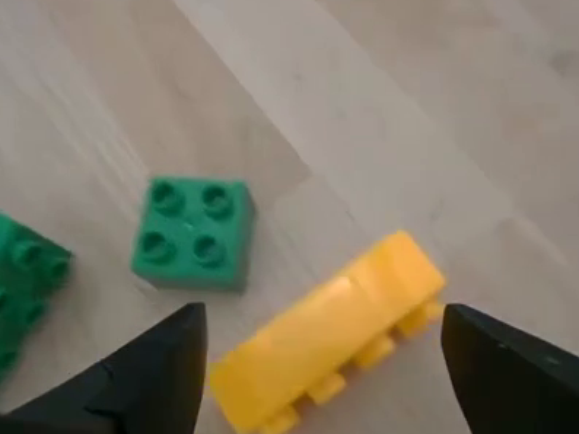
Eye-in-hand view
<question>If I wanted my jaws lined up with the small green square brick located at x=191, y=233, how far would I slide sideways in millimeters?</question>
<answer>left 37</answer>
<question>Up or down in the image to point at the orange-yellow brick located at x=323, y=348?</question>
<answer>down</answer>
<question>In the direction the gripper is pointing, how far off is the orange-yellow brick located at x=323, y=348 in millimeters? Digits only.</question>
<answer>10</answer>
